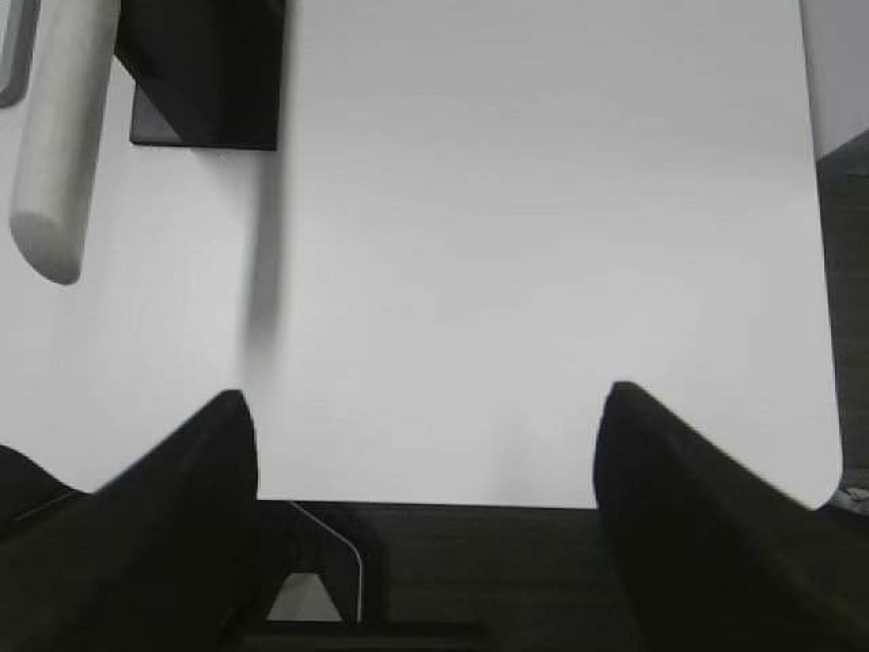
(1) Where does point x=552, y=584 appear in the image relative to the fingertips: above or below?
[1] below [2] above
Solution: 1
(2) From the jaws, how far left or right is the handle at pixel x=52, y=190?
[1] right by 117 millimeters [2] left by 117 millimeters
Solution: 2
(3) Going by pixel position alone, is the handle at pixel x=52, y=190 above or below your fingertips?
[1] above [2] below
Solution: 1
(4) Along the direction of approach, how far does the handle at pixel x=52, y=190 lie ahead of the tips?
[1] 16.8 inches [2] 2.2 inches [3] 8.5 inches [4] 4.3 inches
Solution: 4
